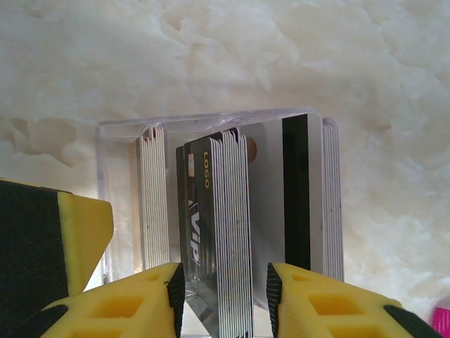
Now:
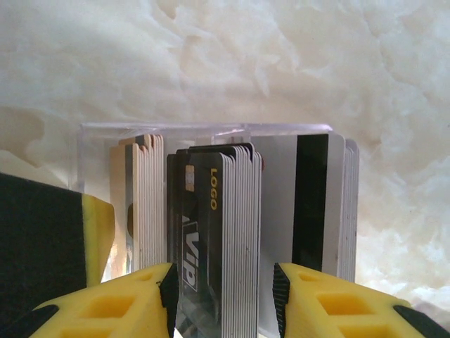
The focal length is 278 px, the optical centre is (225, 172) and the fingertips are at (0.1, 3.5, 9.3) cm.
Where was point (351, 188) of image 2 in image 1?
[332, 163]
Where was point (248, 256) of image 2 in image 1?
[239, 228]
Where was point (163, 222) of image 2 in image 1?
[167, 204]
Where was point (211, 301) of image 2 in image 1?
[211, 274]
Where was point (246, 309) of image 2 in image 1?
[240, 280]
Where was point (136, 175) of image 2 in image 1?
[142, 165]
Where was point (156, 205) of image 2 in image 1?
[160, 191]
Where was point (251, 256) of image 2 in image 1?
[242, 228]
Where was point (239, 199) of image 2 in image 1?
[227, 177]
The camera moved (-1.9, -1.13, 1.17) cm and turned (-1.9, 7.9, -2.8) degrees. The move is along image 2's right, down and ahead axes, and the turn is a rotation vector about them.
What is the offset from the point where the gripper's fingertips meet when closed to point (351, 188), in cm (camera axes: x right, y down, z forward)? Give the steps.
Same point in image 1: (332, 163)
Lens distortion: small
With the camera's turn undone = (332, 163) rotated by (1.9, -7.9, 2.8) degrees = (291, 158)
Disparity in x = 291 - 351 = -60 px
Pixels from centre = 291 - 225 = 66 px
Depth = (focal length * move right - pixels from centre * move ahead) / disparity = (278 * (-1.9) - 66 * 1.17) / (-60) = (-528.2 - 77.22) / (-60) = -605.42 / (-60) = 10.1 cm
Right of the camera = (x - centre x) * depth / focal length = (351 - 225) * 10.1 / 278 = 4.6 cm
Down from the camera = (y - centre y) * depth / focal length = (188 - 172) * 10.1 / 278 = 0.6 cm
Offset = (right, down, depth) - fingertips = (4.6, 0.6, 10.1) - (0.1, 3.5, 9.3) = (4.5, -2.9, 0.8) cm
Between the fingers? no
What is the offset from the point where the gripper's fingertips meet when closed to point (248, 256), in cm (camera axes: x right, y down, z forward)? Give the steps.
Same point in image 1: (239, 228)
Lens distortion: small
With the camera's turn undone = (239, 228) rotated by (1.9, -7.9, 2.8) degrees = (198, 218)
Disparity in x = 198 - 248 = -50 px
Pixels from centre = 198 - 225 = -27 px
Depth = (focal length * move right - pixels from centre * move ahead) / disparity = (278 * (-1.9) - (-27) * 1.17) / (-50) = (-528.2 - (-31.59)) / (-50) = -496.61 / (-50) = 9.9 cm
Right of the camera = (x - centre x) * depth / focal length = (248 - 225) * 9.9 / 278 = 0.8 cm
Down from the camera = (y - centre y) * depth / focal length = (256 - 172) * 9.9 / 278 = 3.0 cm
Offset = (right, down, depth) - fingertips = (0.8, 3.0, 9.9) - (0.1, 3.5, 9.3) = (0.7, -0.5, 0.6) cm
Between the fingers? maybe
